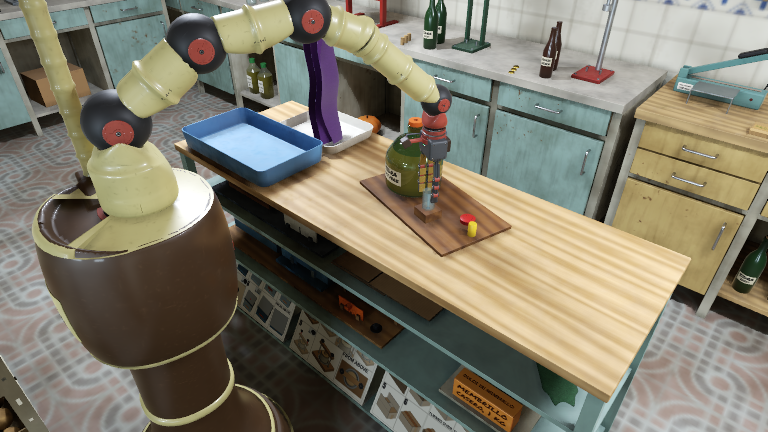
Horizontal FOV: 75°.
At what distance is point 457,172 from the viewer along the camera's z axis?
5.785 ft

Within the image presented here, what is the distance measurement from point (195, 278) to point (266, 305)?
115.0 cm

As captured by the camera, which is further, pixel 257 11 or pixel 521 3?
pixel 521 3

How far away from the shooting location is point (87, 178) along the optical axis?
117.6 cm

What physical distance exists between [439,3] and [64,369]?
8.328 feet

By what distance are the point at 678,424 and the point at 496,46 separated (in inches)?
80.45

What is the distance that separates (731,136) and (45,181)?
3.86 m

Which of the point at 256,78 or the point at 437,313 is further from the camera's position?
the point at 256,78

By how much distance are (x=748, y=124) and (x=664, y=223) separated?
0.51 metres

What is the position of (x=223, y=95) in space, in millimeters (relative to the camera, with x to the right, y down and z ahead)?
(-1476, -1108, 4605)

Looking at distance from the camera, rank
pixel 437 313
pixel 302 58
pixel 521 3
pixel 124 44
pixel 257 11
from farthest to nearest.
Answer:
pixel 124 44 → pixel 302 58 → pixel 521 3 → pixel 437 313 → pixel 257 11

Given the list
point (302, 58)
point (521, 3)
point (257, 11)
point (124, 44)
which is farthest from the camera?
point (124, 44)

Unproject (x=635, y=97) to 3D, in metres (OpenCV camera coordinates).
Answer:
(1.119, -0.527, 2.228)

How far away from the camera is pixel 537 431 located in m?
1.44

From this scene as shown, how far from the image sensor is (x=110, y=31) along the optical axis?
3.96 m

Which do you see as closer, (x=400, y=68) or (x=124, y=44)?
(x=400, y=68)

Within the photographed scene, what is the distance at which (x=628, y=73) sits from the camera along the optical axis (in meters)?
2.47

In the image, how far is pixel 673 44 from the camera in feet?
8.04

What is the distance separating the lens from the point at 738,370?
210.7cm

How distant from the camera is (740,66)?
90.94 inches

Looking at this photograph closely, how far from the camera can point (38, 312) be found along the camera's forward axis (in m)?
2.36

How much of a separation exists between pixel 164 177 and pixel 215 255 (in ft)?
0.65

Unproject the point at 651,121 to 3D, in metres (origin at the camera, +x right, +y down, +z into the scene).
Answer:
(1.118, -0.395, 2.094)
